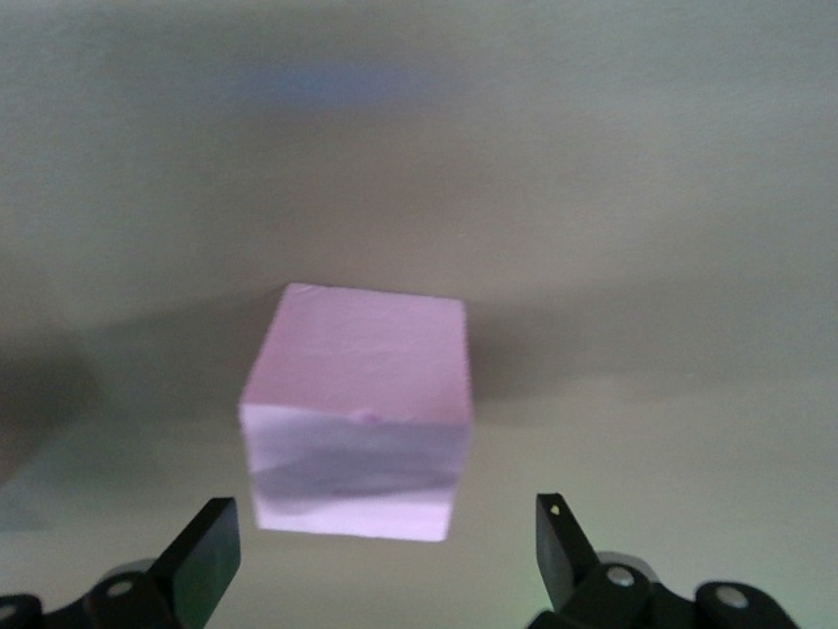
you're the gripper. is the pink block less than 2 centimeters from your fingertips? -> Nope
